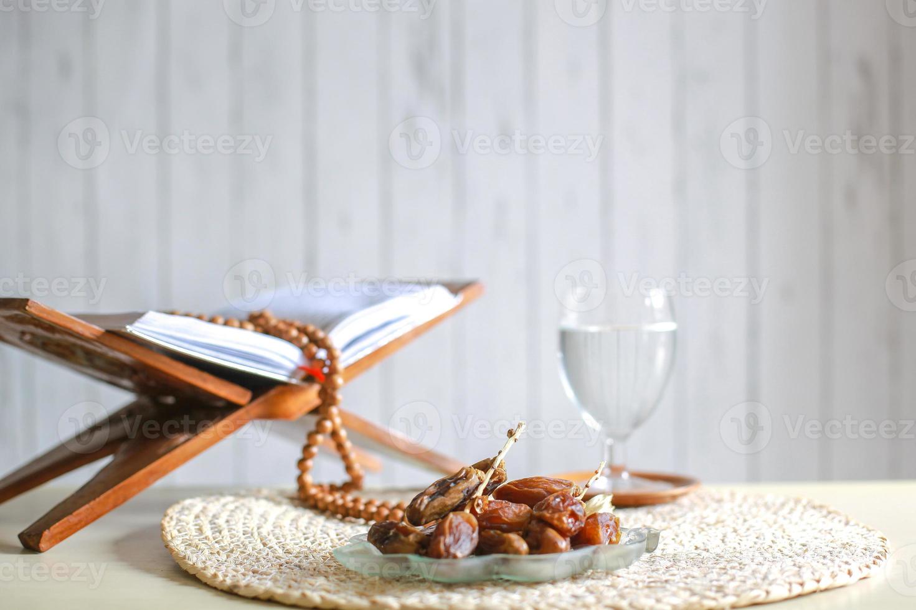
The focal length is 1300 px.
The round straw mat at pixel x=662, y=578 and the glass plate at pixel x=498, y=563 are 8.8 centimetres apart.
The open book at pixel x=274, y=353 and the glass of water at pixel x=618, y=368 are 21.7 centimetres apart.
From the image, the width of the glass of water is estimated at 7.0 centimetres.
The longest visible dimension of the glass plate is 14.9 centimetres.
Measured along its longest side, the round straw mat is about 37.5 centimetres.
The photo places the round straw mat at a depth of 64.4 centimetres.
